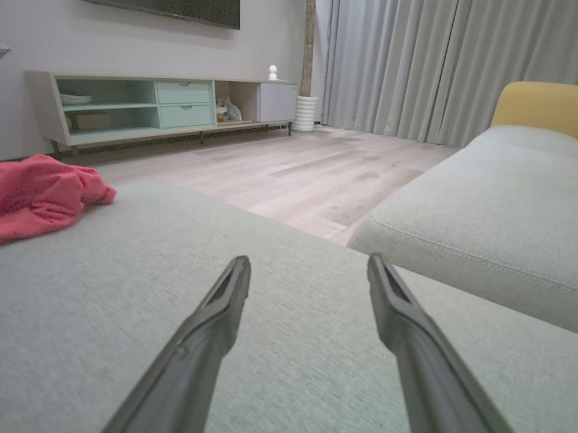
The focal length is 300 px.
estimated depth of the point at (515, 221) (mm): 446
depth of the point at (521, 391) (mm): 160
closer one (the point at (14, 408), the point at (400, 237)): point at (14, 408)
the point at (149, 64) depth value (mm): 2188
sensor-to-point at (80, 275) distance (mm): 249
